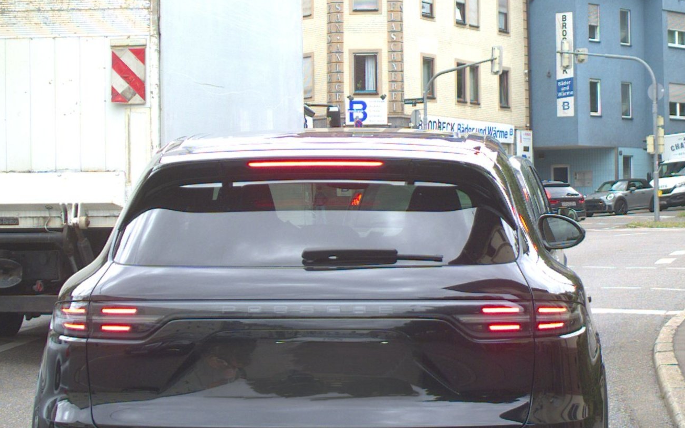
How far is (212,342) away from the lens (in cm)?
565

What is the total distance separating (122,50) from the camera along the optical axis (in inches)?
519

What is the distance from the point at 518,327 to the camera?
5.65 meters

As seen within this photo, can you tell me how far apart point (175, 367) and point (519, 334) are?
1.09 metres

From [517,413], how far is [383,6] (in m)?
64.0

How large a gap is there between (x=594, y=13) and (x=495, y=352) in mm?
73284

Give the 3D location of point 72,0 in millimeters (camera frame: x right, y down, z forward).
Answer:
(-1998, -1570, 13272)

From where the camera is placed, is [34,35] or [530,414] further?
[34,35]

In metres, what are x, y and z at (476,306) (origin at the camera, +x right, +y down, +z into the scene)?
(0.42, 0.29, 5.57)

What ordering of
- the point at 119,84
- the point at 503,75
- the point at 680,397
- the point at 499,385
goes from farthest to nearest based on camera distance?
the point at 503,75 → the point at 119,84 → the point at 680,397 → the point at 499,385

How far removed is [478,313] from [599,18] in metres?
73.8

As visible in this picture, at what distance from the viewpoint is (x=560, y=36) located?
78358 mm

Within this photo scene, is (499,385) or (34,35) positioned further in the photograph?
(34,35)

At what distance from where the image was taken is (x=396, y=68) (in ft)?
226

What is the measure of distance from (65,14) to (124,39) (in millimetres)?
497

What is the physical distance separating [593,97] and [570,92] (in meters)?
1.13

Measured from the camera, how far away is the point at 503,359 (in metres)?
5.57

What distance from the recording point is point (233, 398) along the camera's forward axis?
5.55m

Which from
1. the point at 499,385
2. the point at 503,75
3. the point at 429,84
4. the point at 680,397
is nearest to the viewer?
the point at 499,385

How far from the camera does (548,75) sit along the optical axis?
78604 millimetres

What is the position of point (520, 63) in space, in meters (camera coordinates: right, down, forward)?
(7.63, -6.43, 76.78)

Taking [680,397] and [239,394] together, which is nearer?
[239,394]

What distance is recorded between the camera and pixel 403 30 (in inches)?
2717
